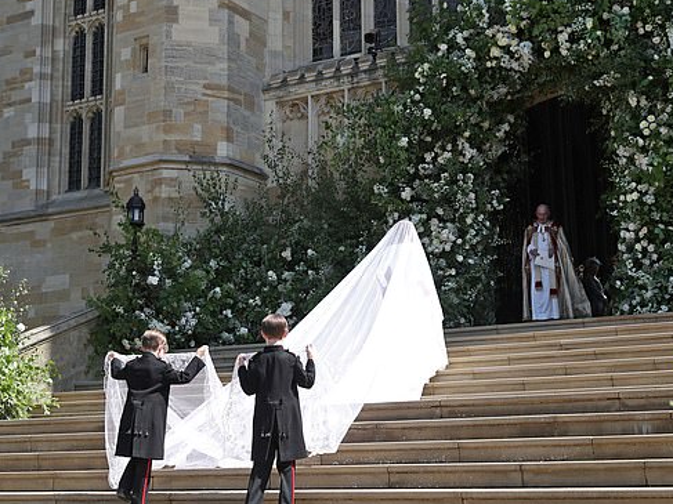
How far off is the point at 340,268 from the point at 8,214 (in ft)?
24.2

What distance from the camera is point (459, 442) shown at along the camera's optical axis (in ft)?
23.4

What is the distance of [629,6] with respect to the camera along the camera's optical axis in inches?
510

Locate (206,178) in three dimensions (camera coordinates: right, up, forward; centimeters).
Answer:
(-184, 104, 1528)

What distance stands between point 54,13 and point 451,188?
9.07 m

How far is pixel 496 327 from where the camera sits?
11.4 metres

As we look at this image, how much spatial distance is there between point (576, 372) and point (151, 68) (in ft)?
29.8

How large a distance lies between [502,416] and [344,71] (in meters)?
9.09

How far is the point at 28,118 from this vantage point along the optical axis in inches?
737

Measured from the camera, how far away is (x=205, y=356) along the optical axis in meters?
7.45

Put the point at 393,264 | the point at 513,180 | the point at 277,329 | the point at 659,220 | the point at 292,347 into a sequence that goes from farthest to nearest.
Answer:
the point at 513,180, the point at 659,220, the point at 393,264, the point at 292,347, the point at 277,329

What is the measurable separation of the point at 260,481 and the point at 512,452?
5.41 ft

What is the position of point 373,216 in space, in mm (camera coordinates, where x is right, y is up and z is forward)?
(496, 477, 14231)

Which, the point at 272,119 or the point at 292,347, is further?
the point at 272,119

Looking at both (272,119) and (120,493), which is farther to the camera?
(272,119)

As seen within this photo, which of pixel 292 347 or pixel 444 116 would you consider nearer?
pixel 292 347

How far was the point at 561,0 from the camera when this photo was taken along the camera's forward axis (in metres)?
13.2

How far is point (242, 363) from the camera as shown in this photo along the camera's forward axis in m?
6.91

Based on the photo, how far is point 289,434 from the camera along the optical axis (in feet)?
21.4

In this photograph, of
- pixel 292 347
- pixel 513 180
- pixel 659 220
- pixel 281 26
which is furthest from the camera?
pixel 281 26

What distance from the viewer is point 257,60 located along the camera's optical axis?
1658 centimetres

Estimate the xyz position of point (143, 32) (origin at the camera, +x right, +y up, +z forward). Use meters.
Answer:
(-2.86, 3.25, 15.94)

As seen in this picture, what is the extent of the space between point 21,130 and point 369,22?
257 inches
